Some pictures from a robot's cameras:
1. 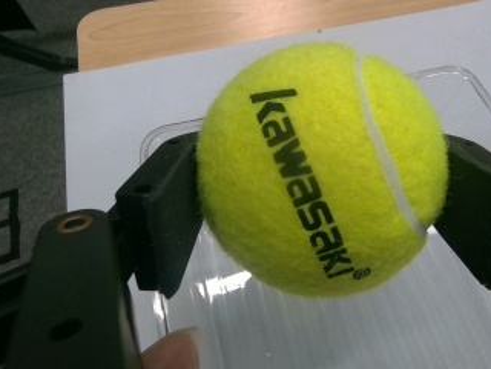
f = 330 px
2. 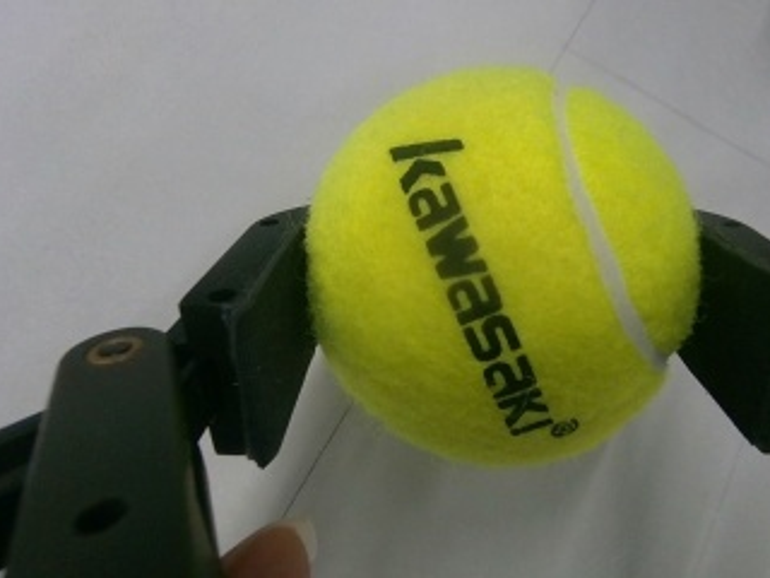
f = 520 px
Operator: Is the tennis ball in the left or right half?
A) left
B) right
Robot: B
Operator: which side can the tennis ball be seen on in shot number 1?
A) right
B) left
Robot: A
